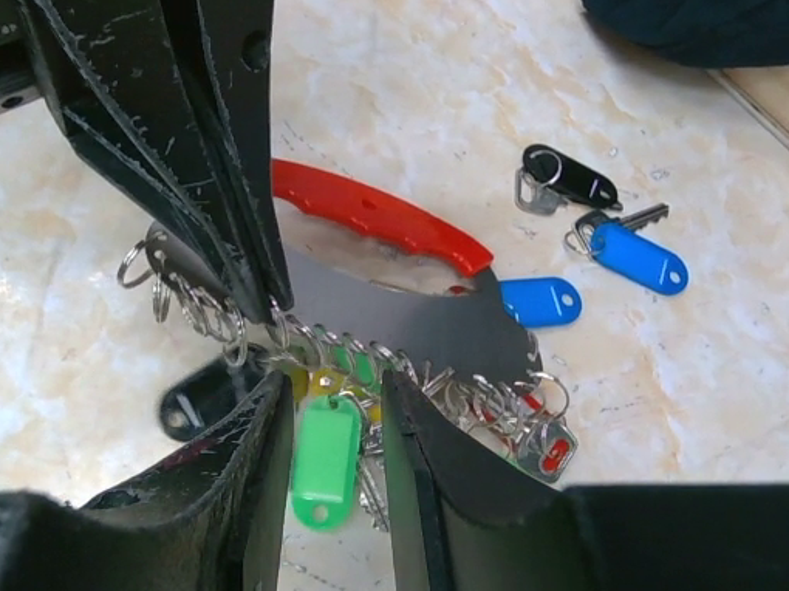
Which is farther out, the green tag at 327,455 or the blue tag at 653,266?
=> the blue tag
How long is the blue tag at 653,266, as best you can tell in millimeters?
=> around 48 mm
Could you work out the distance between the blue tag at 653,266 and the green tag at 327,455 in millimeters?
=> around 170 mm
